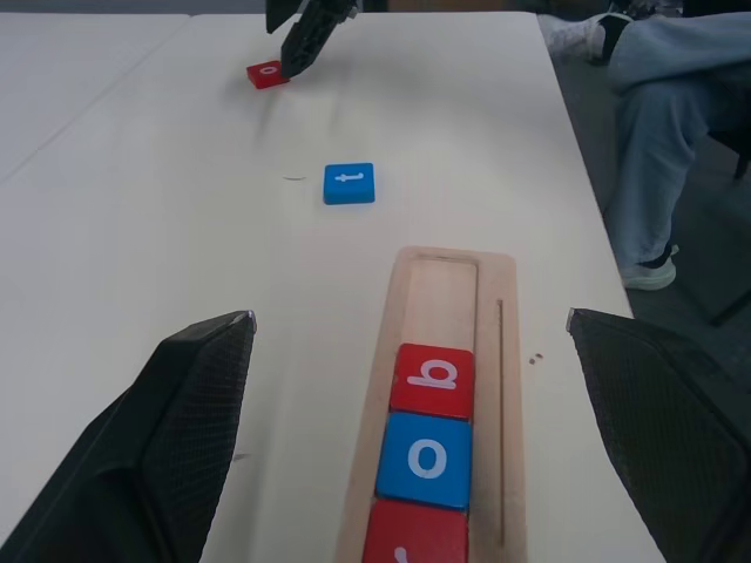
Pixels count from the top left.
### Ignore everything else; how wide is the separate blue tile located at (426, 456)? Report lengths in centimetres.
3.1 cm

